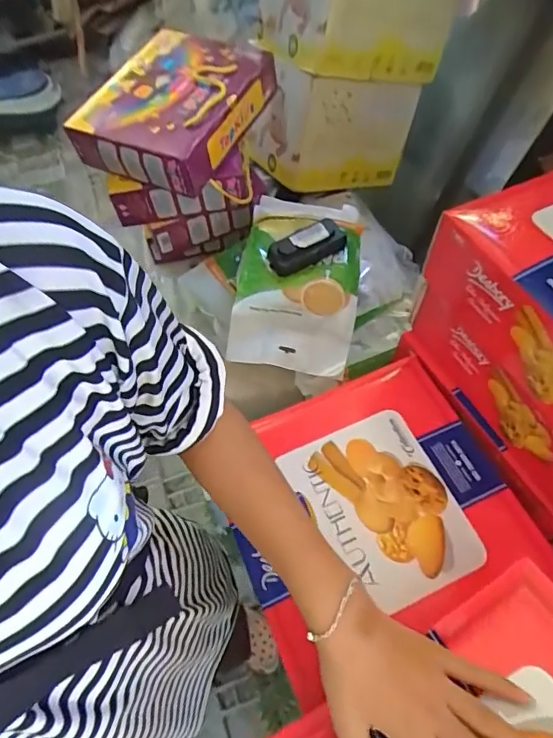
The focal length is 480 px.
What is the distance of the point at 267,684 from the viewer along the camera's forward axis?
1.170m

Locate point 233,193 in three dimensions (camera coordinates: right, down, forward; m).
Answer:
(-0.062, -0.251, 0.687)

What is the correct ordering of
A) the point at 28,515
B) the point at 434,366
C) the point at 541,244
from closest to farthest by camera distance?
1. the point at 28,515
2. the point at 541,244
3. the point at 434,366

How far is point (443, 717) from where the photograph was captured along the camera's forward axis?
1.033 feet

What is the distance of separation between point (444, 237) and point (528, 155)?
57.2 cm

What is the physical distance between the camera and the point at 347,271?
2.141ft

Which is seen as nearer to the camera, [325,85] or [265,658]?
[325,85]

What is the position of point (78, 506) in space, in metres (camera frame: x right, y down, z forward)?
(-0.092, 0.064, 0.223)

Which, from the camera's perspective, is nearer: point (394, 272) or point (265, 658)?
point (394, 272)

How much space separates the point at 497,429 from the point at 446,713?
0.907ft

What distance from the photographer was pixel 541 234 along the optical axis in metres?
0.425

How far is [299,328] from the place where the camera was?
63.7 centimetres

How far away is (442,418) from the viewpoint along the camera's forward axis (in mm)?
517

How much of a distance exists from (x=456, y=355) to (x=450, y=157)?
0.658m

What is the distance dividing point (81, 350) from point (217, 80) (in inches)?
22.37

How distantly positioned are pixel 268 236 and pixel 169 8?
75.8 cm

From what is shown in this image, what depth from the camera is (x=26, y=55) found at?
6.730ft

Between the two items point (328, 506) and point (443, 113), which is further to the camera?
point (443, 113)

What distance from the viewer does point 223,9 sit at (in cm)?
108.3

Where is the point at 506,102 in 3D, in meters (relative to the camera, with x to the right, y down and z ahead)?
(0.448, -0.519, 0.936)

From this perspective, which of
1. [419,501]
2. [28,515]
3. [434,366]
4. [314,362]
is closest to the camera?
[28,515]

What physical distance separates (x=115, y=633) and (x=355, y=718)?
17.3 cm

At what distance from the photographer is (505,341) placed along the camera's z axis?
44.7cm
